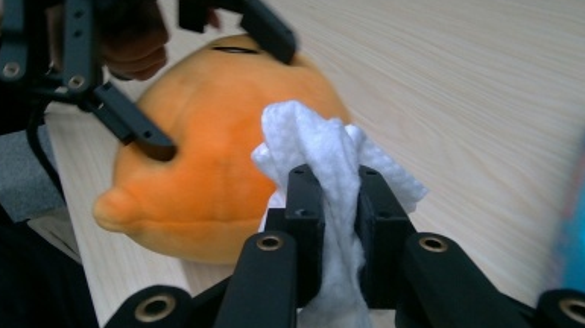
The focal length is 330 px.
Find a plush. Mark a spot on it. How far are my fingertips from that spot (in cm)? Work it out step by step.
Where the fingertips would meet: pixel (325, 184), depth ≈ 11.2 cm
Plush: pixel (186, 202), depth ≈ 13.9 cm
Forward = object depth − fingertip depth = 13.9 − 11.2 = 2.7 cm
Right of the fingertips ≈ -5.6 cm
Down from the fingertips ≈ 0.9 cm
Straight-line distance = √(forward² + right² + down²) = √(2.7² + (-5.6)² + 0.9²) = 6.3 cm
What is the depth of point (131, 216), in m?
0.137
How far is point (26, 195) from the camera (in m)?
1.248
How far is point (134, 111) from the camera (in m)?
0.143
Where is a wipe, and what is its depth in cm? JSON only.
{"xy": [312, 140], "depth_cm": 9.9}
